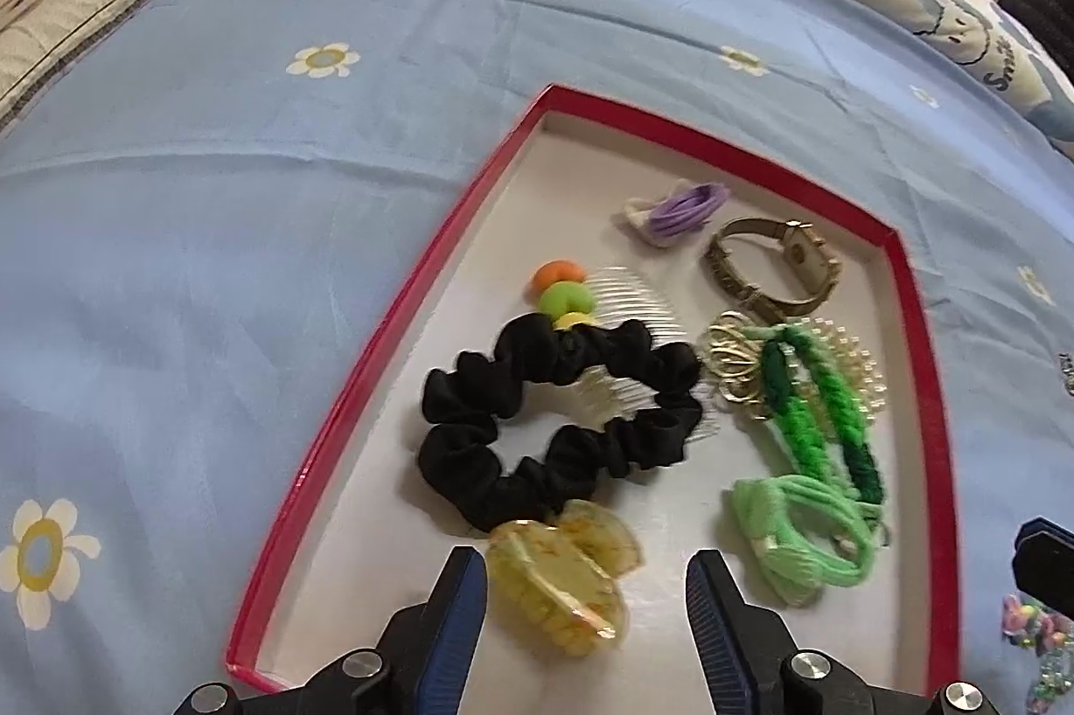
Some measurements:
If the robot exchanged the positions of the watch and the black scrunchie, would the black scrunchie appear on the right or left of the watch?
Right
In a depth map coloured red for near and blue for far, would the black scrunchie be redder than the watch?
Yes
If the black scrunchie were exchanged with the watch, would the black scrunchie have to travel leftward in the camera's view?
No
